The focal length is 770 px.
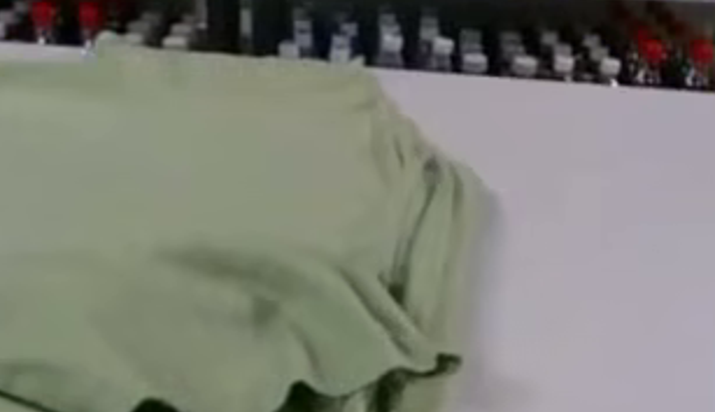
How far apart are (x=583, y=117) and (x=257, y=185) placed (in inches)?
8.91

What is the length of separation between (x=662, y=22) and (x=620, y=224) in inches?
45.19

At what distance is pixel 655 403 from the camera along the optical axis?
0.27m

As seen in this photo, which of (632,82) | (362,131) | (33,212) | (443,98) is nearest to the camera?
(33,212)

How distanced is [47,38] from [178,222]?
1.04 m

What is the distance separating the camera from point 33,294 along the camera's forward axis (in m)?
0.29

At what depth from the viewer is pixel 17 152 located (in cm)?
40.7

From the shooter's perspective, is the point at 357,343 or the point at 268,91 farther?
the point at 268,91

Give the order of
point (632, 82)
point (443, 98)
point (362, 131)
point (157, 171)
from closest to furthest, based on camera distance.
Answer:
point (157, 171), point (362, 131), point (443, 98), point (632, 82)

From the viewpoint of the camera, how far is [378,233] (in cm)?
35.3

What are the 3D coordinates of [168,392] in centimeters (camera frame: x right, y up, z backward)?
(-6.4, -6.3, -25.4)

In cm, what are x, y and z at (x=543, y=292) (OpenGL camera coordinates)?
(7.9, -3.7, -32.6)

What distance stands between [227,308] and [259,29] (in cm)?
100.7

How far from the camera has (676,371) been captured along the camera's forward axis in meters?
0.29

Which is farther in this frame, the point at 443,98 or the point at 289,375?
the point at 443,98

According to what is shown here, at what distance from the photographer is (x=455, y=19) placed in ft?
4.71

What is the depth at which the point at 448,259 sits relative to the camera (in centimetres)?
33.0

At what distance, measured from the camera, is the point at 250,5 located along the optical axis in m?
1.17

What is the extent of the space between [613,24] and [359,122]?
107.8 cm

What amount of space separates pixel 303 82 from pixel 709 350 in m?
0.30

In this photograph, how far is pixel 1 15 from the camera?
4.316 feet

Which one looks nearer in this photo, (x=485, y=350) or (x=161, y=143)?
(x=485, y=350)

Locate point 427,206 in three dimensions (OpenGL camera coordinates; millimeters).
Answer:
(33, -1, -368)
